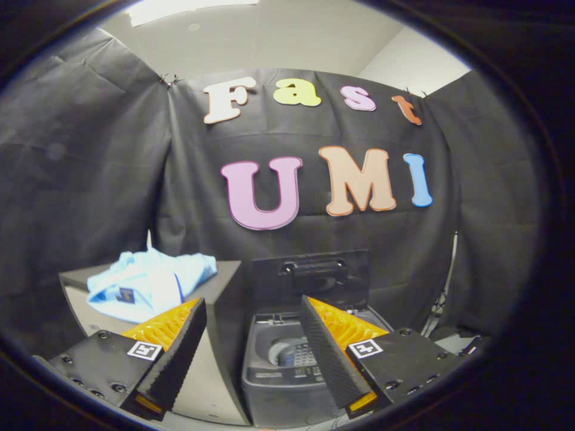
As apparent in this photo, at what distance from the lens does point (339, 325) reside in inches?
3.87

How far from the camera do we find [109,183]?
43.1 centimetres

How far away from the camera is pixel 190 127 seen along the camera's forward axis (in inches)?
28.20

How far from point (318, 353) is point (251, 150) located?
0.770 m

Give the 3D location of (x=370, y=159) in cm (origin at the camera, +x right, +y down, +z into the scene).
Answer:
(36.4, -27.5, 76.5)

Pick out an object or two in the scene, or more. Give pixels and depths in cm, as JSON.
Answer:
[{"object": "grey table", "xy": [223, 272], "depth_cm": 38.1}]

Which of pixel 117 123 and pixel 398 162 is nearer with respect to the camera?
pixel 117 123

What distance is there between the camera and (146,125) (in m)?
0.583

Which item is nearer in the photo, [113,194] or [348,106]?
[113,194]

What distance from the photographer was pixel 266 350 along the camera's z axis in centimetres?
41.6

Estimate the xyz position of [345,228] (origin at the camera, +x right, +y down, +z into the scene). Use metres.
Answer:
(0.228, 0.055, 0.740)

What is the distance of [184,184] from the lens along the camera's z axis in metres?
0.695

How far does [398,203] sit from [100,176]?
1.131m

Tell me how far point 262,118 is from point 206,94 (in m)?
0.342

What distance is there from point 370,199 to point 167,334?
809 mm

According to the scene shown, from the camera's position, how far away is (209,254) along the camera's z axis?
71.6cm

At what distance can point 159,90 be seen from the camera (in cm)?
62.6

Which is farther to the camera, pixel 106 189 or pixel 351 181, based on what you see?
pixel 351 181
